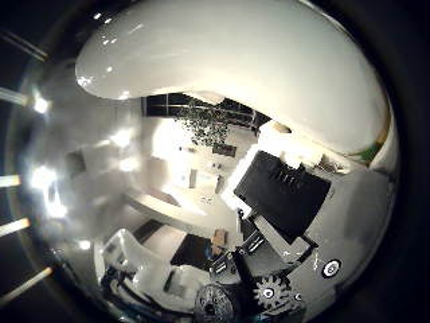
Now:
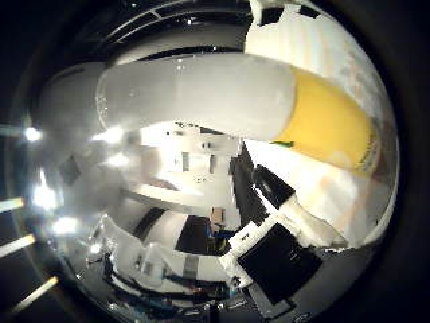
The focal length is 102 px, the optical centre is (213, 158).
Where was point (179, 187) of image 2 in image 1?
[182, 204]
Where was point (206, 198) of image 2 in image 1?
[209, 218]
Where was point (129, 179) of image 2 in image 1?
[133, 187]
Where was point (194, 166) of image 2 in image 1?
[200, 184]
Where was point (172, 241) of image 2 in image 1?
[167, 257]
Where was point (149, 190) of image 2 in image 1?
[152, 201]
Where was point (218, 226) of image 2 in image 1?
[220, 249]
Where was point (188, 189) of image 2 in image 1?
[192, 206]
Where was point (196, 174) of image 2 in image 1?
[202, 193]
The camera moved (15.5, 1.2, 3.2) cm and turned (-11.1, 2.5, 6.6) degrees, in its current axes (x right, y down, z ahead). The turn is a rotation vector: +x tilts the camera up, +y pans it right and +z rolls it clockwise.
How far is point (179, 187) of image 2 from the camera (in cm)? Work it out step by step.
Same point in image 1: (182, 204)
Lens distortion: small
With the camera's turn undone = (182, 204) rotated by (11.1, -2.5, -6.6) degrees = (183, 186)
Shift in x = 183 − 179 = 4 px, too small to triangulate
Depth ≈ 344.4 cm
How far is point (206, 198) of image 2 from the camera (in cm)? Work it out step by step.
Same point in image 1: (209, 218)
Lens distortion: too large to triangulate
Depth ≈ 299.5 cm
